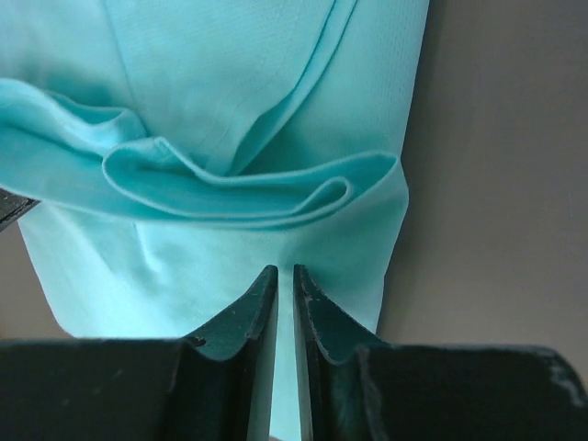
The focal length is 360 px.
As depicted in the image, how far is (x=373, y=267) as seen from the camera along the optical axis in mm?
140

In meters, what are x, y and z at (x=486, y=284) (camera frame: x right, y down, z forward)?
(0.075, 0.024, 0.139)

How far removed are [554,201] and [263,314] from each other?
0.103 m

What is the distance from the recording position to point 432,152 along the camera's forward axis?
128 millimetres

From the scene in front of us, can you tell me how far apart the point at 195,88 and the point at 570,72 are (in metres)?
0.127

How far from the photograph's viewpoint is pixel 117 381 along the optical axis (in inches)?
1.23

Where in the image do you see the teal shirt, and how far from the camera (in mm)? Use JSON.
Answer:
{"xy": [230, 188], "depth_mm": 142}

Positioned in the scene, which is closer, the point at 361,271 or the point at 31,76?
the point at 361,271

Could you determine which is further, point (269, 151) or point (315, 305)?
point (269, 151)

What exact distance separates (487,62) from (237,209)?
3.82 inches

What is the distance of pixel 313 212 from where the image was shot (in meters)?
0.131

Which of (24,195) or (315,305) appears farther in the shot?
(24,195)

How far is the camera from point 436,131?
12.5 centimetres

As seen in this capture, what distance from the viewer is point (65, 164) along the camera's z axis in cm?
16.4

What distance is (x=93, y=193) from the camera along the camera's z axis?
0.512 ft

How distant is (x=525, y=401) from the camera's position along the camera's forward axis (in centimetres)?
3.1

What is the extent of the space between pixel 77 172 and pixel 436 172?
15.3cm

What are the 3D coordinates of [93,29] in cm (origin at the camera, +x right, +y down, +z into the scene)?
(-8.7, -8.4, 15.3)
